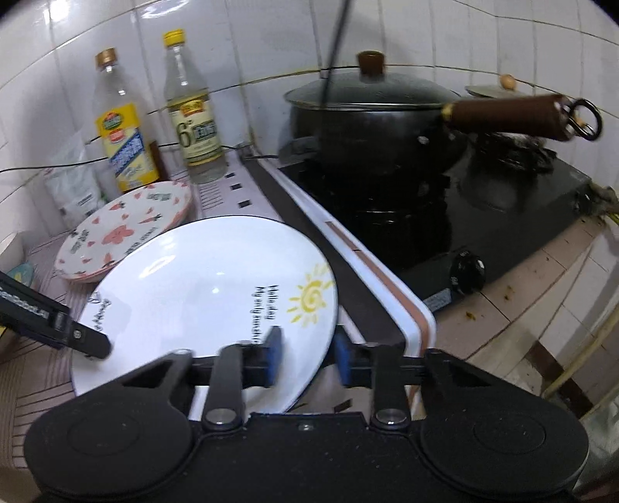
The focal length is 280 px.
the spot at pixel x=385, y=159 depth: 28 cm.
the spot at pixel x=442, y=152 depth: 27 cm.
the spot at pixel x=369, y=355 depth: 10 cm.
